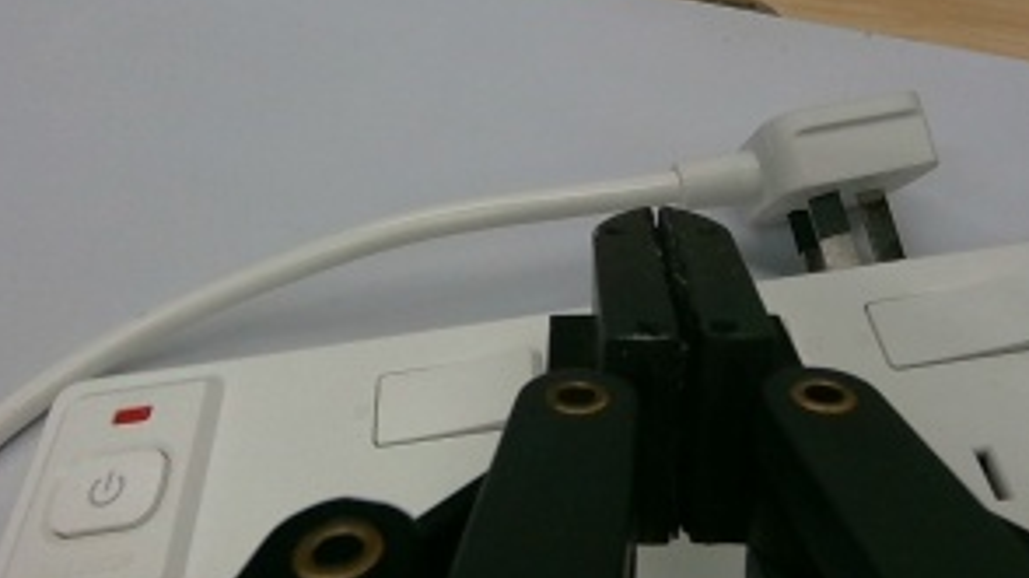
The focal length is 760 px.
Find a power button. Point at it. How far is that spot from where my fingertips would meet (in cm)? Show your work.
Where the fingertips would meet: pixel (650, 268), depth ~ 11.2 cm
Power button: pixel (110, 495), depth ~ 12.3 cm
Forward = object depth - fingertip depth = 12.3 - 11.2 = 1.1 cm
Right of the fingertips ~ -8.7 cm
Down from the fingertips ~ 3.8 cm
Total distance = sqrt(forward**2 + right**2 + down**2) = sqrt(1.1**2 + (-8.7)**2 + 3.8**2) = 9.6 cm
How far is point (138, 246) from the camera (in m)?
0.197
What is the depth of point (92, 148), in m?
0.225
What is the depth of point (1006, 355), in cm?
12.8
